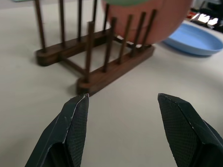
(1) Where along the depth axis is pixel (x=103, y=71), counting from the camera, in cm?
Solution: 22.1
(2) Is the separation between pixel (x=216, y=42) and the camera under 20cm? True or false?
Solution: false
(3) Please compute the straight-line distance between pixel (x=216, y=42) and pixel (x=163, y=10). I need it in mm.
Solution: 267
